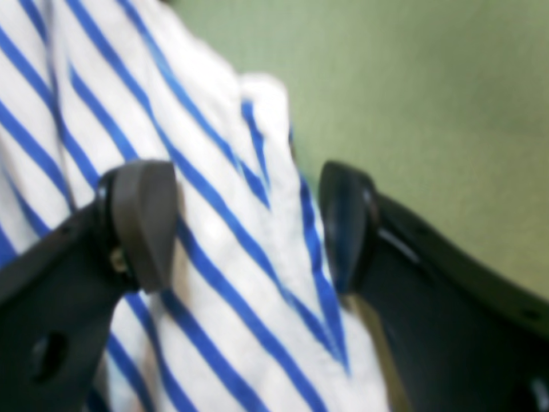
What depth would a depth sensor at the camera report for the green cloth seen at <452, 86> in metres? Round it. Approximately 0.14 m
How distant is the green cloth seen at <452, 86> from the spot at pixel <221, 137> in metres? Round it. Approximately 0.10 m
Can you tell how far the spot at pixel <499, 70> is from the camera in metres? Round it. Approximately 0.14 m
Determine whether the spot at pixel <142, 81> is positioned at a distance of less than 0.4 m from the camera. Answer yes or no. Yes
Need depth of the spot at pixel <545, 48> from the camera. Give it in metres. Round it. Approximately 0.14 m
